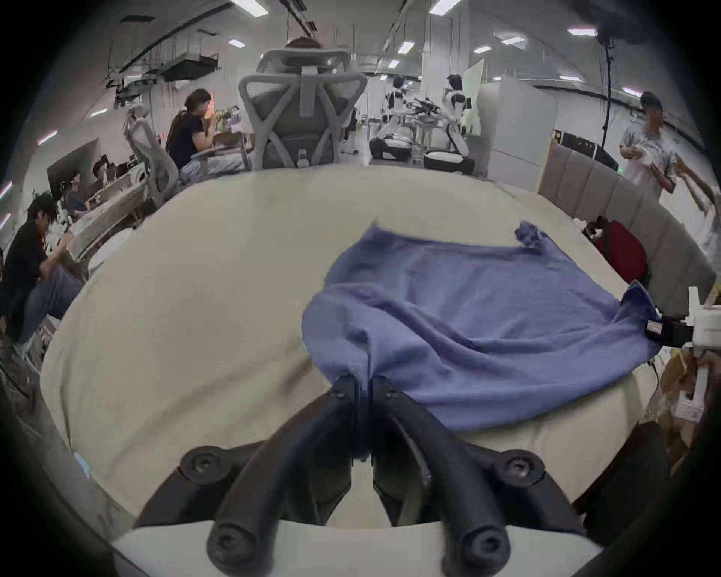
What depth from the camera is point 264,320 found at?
0.244 m

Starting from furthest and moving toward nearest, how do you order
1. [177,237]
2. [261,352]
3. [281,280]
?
[177,237]
[281,280]
[261,352]

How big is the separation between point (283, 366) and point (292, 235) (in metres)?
0.272

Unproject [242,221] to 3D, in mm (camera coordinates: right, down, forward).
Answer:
(-288, -164, 451)

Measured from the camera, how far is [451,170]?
244.5 centimetres

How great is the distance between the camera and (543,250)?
0.368 m

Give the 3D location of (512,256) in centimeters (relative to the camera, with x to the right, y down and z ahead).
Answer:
(29.9, -6.4, 35.2)

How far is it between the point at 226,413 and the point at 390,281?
24.1 cm

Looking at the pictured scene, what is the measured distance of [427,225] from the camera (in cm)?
44.5

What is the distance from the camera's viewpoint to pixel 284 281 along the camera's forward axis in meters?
0.298

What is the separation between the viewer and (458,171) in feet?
7.964

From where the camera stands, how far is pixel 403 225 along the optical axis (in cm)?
43.8

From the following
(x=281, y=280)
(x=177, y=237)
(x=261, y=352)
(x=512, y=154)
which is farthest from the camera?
(x=512, y=154)

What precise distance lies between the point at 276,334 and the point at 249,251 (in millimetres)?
205

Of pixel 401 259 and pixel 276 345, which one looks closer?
pixel 276 345

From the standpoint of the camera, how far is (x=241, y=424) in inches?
5.98

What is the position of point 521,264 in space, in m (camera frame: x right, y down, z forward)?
(0.308, -0.048, 0.334)

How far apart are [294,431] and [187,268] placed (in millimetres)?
409

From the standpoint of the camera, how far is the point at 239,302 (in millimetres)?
264

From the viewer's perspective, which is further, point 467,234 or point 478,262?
point 467,234

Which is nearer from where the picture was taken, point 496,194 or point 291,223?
point 291,223

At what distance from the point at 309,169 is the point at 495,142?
2923 millimetres

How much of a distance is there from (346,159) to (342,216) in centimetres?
334.3
